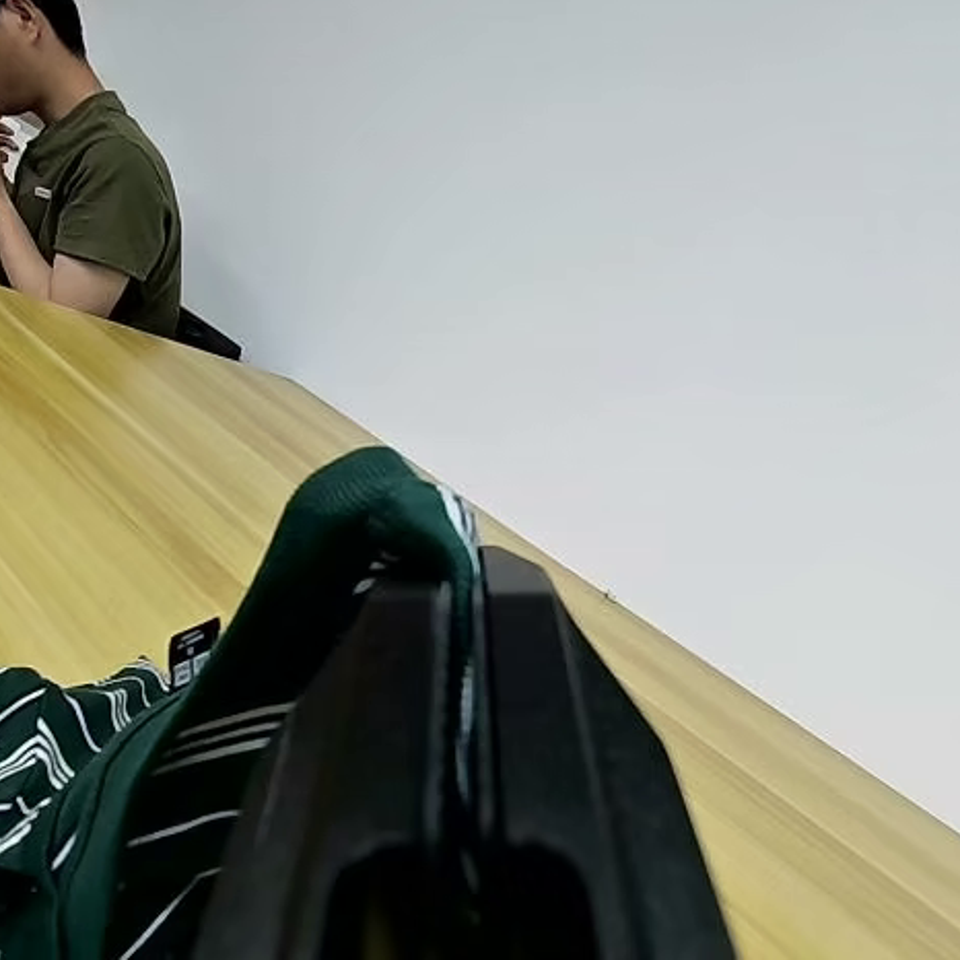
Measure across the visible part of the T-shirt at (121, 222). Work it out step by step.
Actual size ≈ 17.2 cm
Endpoints: (72, 257), (171, 187)
Size in pixels = √((171 − 72)² + (257 − 187)²) = 121 px
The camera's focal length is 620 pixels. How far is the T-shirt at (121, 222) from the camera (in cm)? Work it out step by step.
Depth = focal length × actual size ÷ size in pixels = 620 × 17.2 ÷ 121 = 88.1 cm
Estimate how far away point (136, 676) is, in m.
0.277
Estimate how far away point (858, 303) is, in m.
0.681
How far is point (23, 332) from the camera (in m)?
0.680
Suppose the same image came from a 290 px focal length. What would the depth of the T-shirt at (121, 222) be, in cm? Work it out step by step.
Depth = focal length × actual size ÷ size in pixels = 290 × 17.2 ÷ 121 = 41.2 cm
